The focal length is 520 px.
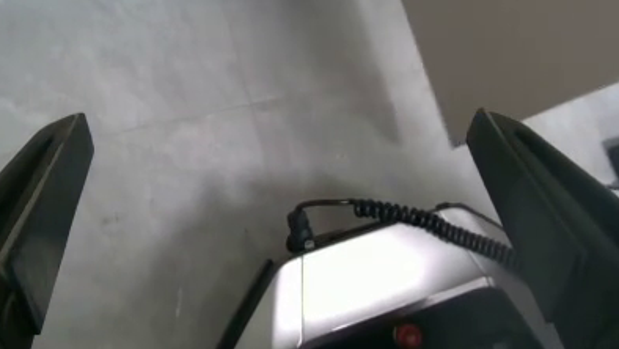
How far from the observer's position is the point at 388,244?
1.921 ft

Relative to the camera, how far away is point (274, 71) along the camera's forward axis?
0.834 meters

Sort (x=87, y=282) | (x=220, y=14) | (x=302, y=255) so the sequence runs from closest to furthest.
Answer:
(x=302, y=255), (x=87, y=282), (x=220, y=14)

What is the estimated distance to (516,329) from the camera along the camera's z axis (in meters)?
0.595

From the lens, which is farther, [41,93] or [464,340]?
[41,93]

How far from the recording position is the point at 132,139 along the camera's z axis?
0.750 metres

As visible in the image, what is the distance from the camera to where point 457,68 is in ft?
2.355

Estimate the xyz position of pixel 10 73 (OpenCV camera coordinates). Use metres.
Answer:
(-0.449, -0.151, 0.709)

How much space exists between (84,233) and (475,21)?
1.975 feet

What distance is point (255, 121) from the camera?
31.95 inches

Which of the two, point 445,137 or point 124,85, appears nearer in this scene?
point 124,85

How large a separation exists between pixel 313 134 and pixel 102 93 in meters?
0.338

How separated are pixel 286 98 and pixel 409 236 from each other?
34.4cm

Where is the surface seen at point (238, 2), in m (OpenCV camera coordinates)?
(-0.121, -0.287, 0.834)

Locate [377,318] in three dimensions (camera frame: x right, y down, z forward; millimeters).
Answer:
(72, 158, 584)

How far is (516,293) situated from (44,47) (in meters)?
0.726

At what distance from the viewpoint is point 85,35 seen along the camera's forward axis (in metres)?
0.751

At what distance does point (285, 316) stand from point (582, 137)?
2.309 ft

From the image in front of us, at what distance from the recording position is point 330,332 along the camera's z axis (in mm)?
571

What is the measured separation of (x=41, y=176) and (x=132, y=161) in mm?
622

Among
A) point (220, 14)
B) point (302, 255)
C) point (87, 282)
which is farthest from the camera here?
point (220, 14)

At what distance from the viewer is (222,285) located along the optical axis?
2.465 ft

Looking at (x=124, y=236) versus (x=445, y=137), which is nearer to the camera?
(x=124, y=236)
